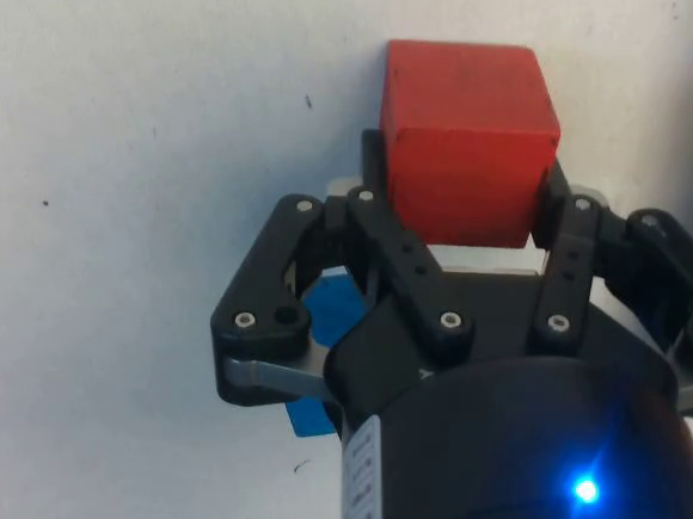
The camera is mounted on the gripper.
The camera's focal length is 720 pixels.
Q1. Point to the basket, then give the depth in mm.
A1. I don't see the basket anywhere in the frame.

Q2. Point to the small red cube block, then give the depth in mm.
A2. (467, 136), 203 millimetres

